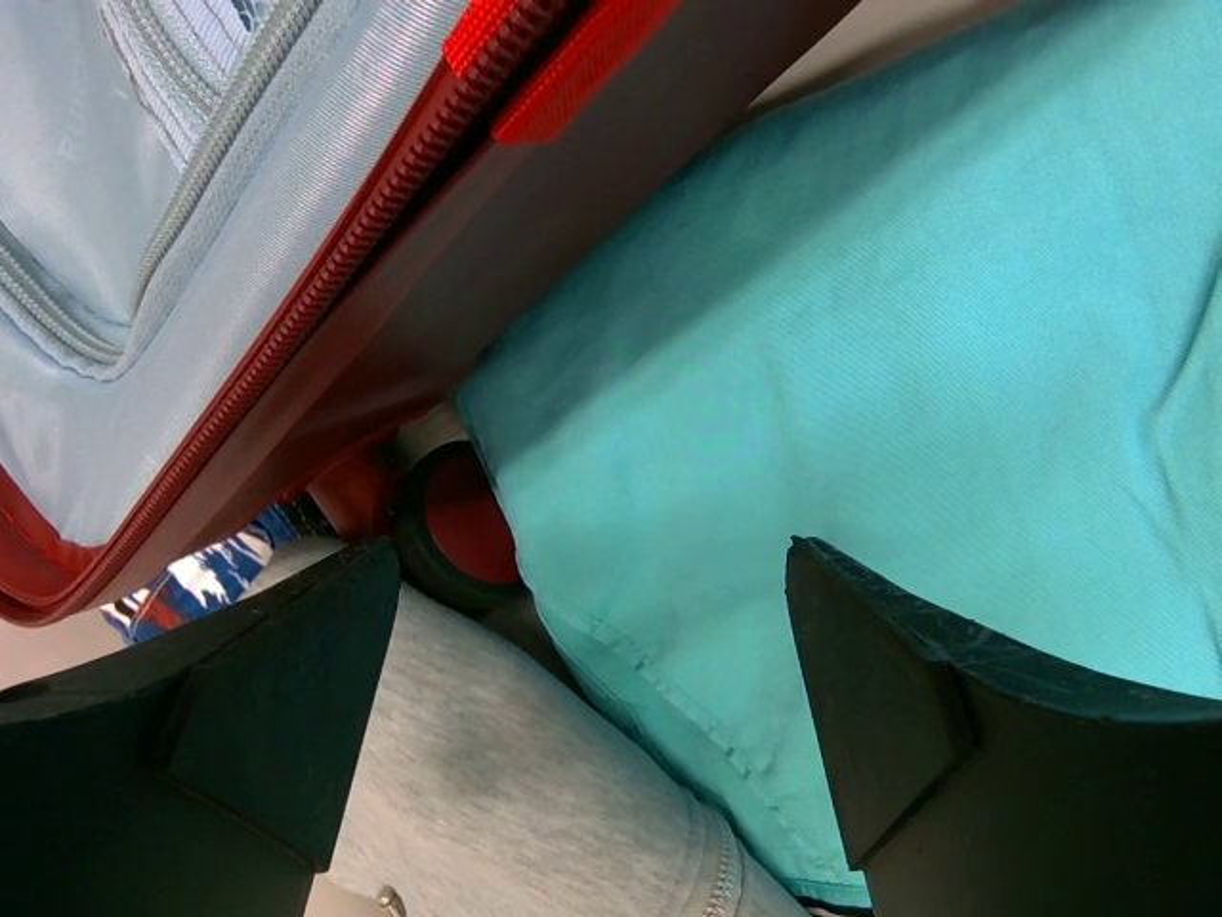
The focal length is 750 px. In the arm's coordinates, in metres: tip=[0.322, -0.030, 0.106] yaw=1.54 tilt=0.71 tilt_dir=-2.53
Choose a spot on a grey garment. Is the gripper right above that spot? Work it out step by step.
Grey garment: at (503, 803)
Going straight down, the gripper lands at: (689, 469)
Error right in the picture: about -0.039 m
Error up in the picture: about -0.095 m
Picture right, in the arm's axes = (cos(yaw), sin(yaw)) = (cos(1.54), sin(1.54)) = (0.031, 1.000)
Picture up, in the arm's axes = (-sin(yaw), cos(yaw)) = (-1.000, 0.031)
Move = error right * picture right + error up * picture up = -0.039 * (0.031, 1.000) + (-0.095) * (-1.000, 0.031) = (0.094, -0.042) m
New position = tip + move = (0.322, -0.030) + (0.094, -0.042) = (0.416, -0.072) m
Length of the move = sqrt(0.094^2 + (-0.042)^2) = 0.103 m
Lined up (within 0.02 m)? 0.103 >= 0.02, so no
